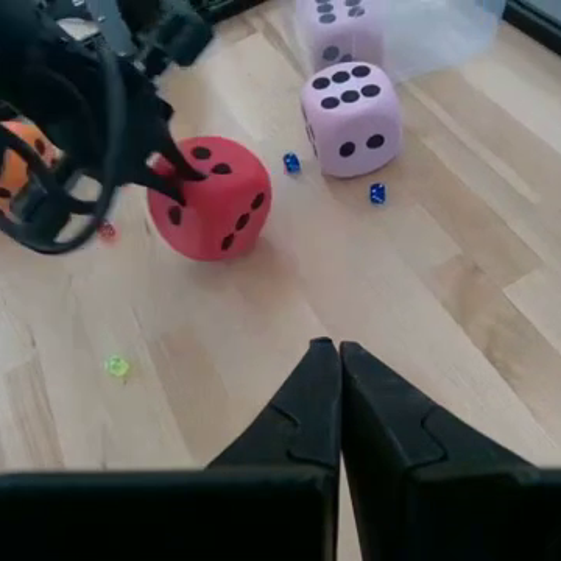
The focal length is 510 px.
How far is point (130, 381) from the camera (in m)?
0.430
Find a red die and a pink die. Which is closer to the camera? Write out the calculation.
Red die: at (212, 198), depth ~ 39.6 cm
Pink die: at (349, 116), depth ~ 44.4 cm
Compare the depths: 39.6 < 44.4
Answer: red die
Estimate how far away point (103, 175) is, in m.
0.320
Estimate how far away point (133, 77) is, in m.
0.310
